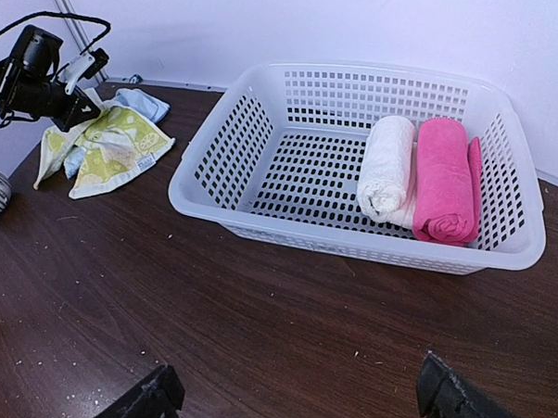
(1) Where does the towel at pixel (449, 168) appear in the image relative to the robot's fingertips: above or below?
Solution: above
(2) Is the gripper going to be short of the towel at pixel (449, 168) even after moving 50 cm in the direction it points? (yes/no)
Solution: no
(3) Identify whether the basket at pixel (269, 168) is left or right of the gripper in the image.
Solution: left
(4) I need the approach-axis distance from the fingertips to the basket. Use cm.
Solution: 34.9 cm
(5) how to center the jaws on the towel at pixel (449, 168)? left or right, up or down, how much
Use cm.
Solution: right: 15.7 cm; up: 1.5 cm
